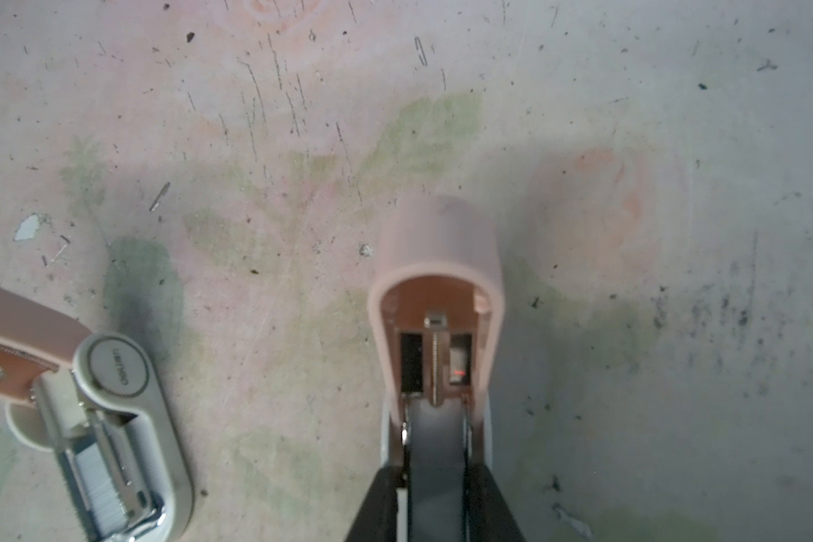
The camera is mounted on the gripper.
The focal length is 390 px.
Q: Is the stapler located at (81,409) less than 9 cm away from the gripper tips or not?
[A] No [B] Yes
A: [A]
